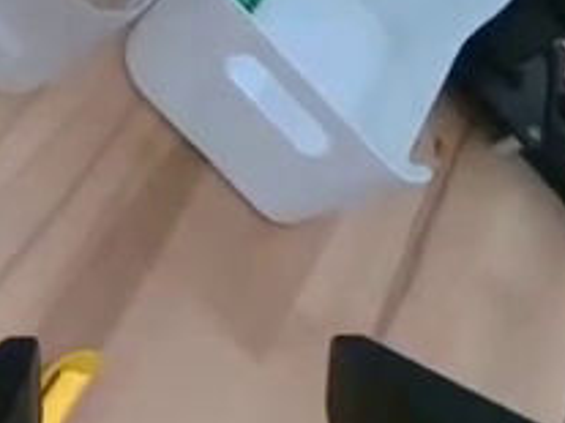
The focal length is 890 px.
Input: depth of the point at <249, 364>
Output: 40 cm.
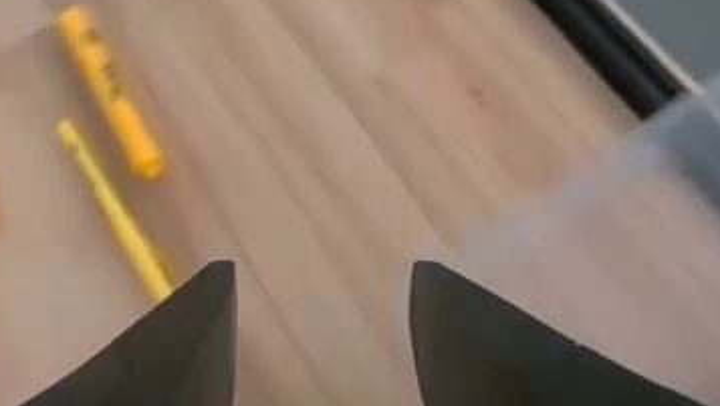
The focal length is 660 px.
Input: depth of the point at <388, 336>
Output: 34 cm.
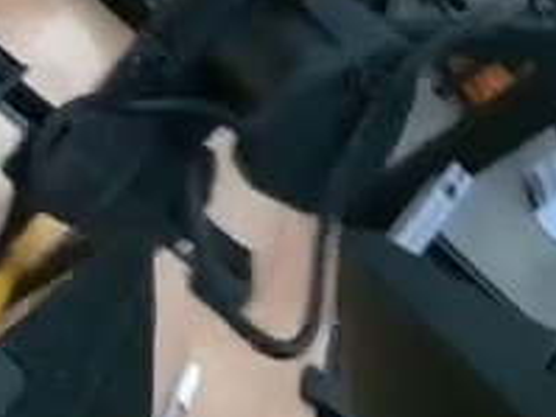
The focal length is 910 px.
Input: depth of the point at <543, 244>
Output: 347 cm.
